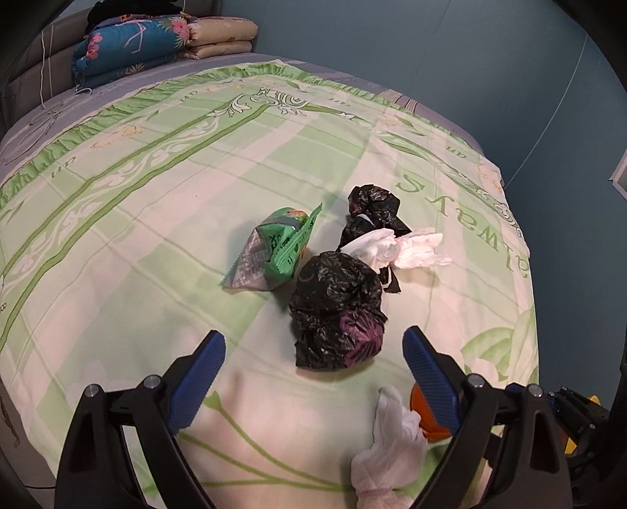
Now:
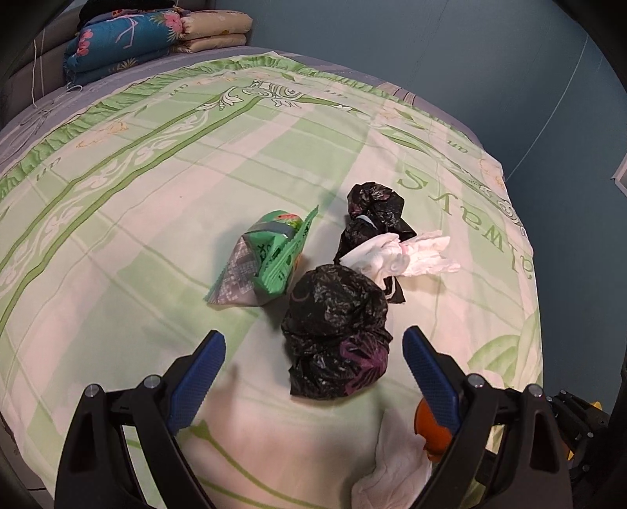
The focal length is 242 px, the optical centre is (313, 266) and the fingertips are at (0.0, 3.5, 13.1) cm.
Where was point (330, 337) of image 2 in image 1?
[331, 313]
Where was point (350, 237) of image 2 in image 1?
[350, 232]
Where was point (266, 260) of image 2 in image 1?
[277, 247]
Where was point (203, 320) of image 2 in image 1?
[218, 302]
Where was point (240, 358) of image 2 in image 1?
[250, 336]
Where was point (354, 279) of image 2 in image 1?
[352, 264]
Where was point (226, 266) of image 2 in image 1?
[241, 254]
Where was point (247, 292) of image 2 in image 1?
[258, 278]
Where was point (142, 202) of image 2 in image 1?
[159, 200]
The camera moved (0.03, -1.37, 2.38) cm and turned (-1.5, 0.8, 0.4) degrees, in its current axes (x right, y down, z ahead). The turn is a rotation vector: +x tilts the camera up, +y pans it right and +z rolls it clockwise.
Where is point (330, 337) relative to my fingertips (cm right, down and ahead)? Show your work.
In image 1: (331, 313)
Lens distortion: small
With the camera's turn undone = (331, 313) rotated by (1.5, -0.8, -0.4) degrees = (328, 306)
Parallax in y = 306 − 337 = -31 px
Pixels from centre = 306 − 266 = 40 px
Depth = (focal length × move down − pixels from centre × move ahead) ÷ parallax = (242 × (-1.37) − 40 × 2.38) ÷ (-31) = (-331.54 − 95.2) ÷ (-31) = -426.74 ÷ (-31) = 13.8 cm
Right of the camera ≈ 1.0 cm
Down from the camera ≈ 4.2 cm
Offset = (right, down, depth) − fingertips = (1.0, 4.2, 13.8) − (0.0, 3.5, 13.1) = (1.0, 0.7, 0.7) cm
Between the fingers? maybe
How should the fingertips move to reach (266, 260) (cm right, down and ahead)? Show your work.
In image 1: (277, 247)
Lens distortion: small
With the camera's turn undone = (277, 247) rotated by (1.5, -0.8, -0.4) degrees = (273, 241)
Parallax in y = 241 − 260 = -19 px
Pixels from centre = 241 − 266 = -25 px
Depth = (focal length × move down − pixels from centre × move ahead) ÷ parallax = (242 × (-1.37) − (-25) × 2.38) ÷ (-19) = (-331.54 − (-59.5)) ÷ (-19) = -272.04 ÷ (-19) = 14.3 cm
Right of the camera = (x − centre x) × depth ÷ focal length = (266 − 313) × 14.3 ÷ 242 = -2.8 cm
Down from the camera = (y − centre y) × depth ÷ focal length = (260 − 266) × 14.3 ÷ 242 = -0.4 cm
Offset = (right, down, depth) − fingertips = (-2.8, -0.4, 14.3) − (0.0, 3.5, 13.1) = (-2.8, -3.9, 1.2) cm
Between the fingers? no
